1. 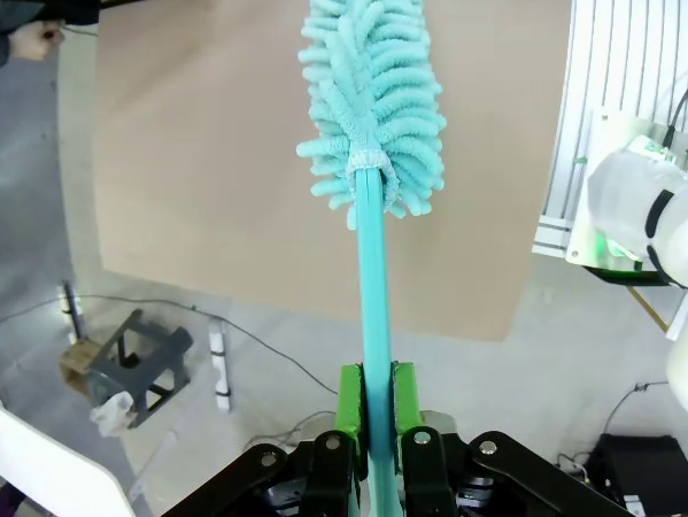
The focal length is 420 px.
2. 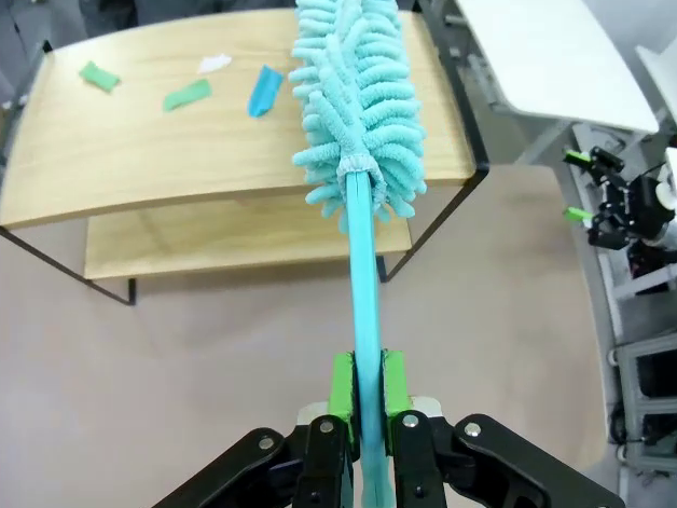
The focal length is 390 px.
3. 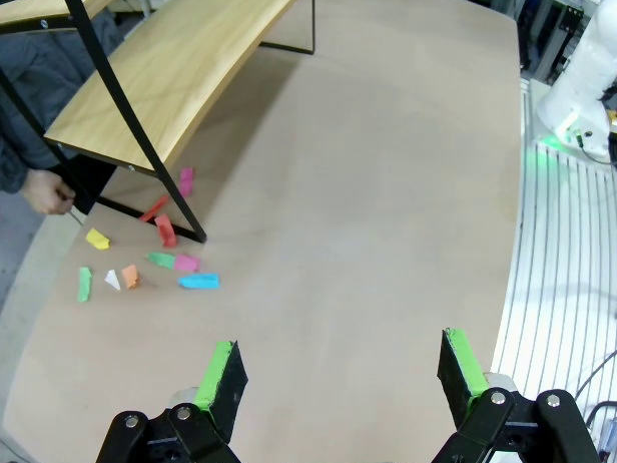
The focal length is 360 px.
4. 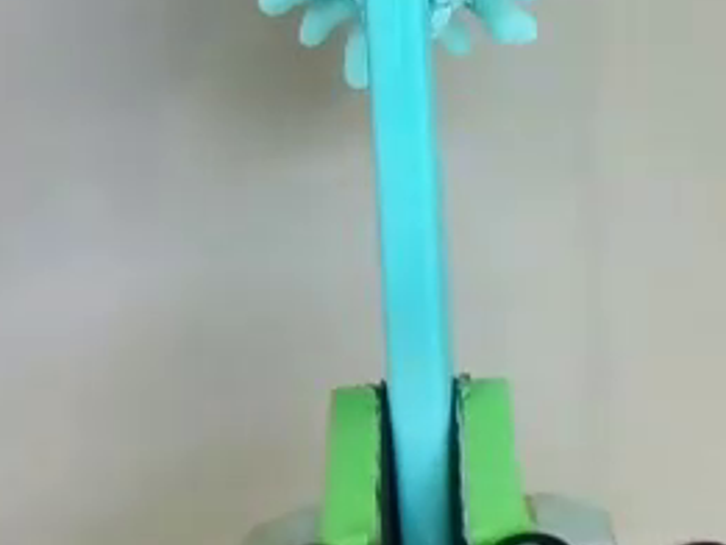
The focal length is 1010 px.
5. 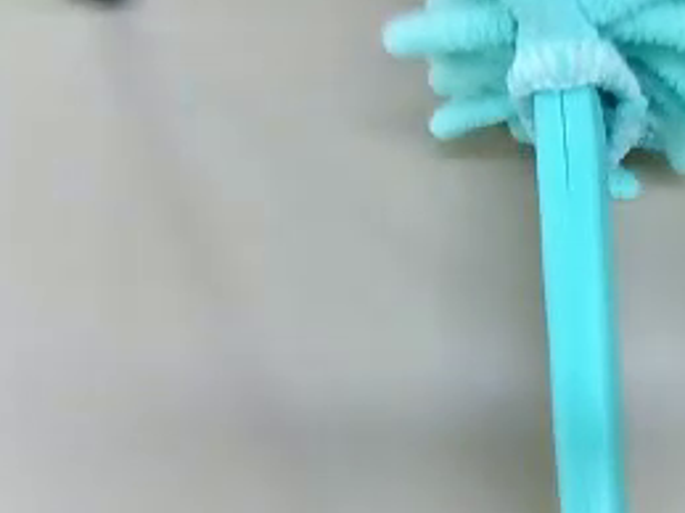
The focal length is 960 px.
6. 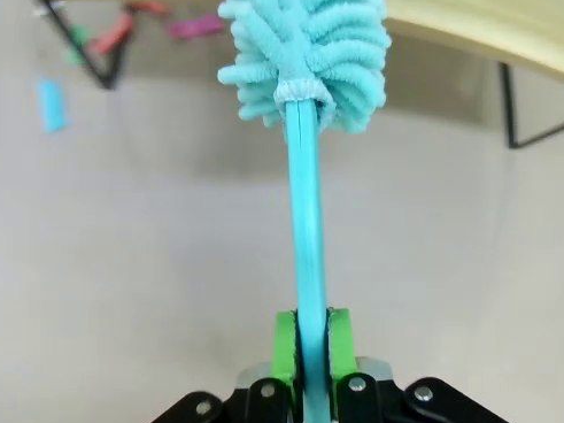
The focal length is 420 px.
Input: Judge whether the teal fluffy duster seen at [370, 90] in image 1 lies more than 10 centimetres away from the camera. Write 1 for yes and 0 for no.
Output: 1
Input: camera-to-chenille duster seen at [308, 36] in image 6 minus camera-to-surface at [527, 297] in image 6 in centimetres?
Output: -22.5 centimetres
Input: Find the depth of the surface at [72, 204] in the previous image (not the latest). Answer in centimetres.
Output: 22.2 centimetres
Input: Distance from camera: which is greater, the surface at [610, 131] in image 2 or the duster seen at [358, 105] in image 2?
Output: the surface at [610, 131] in image 2
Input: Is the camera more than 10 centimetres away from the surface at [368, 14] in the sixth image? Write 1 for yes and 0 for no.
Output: 1
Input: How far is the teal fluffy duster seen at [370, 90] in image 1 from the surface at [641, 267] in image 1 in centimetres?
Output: 54.7 centimetres
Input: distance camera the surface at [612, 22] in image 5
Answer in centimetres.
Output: 14.8 centimetres
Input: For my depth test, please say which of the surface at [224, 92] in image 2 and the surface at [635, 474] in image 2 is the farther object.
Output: the surface at [635, 474] in image 2
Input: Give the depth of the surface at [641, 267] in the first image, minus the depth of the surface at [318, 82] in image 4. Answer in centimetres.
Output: 17.5 centimetres
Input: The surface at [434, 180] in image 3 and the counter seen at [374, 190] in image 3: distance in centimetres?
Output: 9.2 centimetres
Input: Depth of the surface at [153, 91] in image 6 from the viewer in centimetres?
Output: 35.4 centimetres
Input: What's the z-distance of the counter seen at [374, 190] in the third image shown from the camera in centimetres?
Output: 49.1 centimetres
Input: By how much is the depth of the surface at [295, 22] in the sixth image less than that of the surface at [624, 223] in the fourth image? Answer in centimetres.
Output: 19.1 centimetres
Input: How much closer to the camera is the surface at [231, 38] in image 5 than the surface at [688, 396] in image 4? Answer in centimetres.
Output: 11.7 centimetres
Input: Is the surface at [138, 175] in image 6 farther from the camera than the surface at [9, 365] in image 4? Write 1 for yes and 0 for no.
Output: 1
